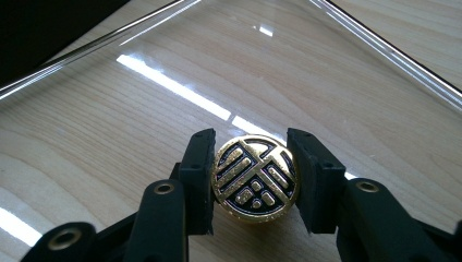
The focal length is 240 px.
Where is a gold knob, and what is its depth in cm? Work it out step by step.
Position in the image: (255, 179)
Edge pixels: (255, 135), (255, 222)
Span in pixels = 222 - 135 = 87 px
Physical span ~ 2.8 cm
Depth = focal length * physical span / span in pixels = 240 * 2.8 / 87 = 7.7 cm
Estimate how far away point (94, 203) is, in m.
0.11
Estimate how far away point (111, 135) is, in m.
0.13
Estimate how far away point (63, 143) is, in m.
0.12
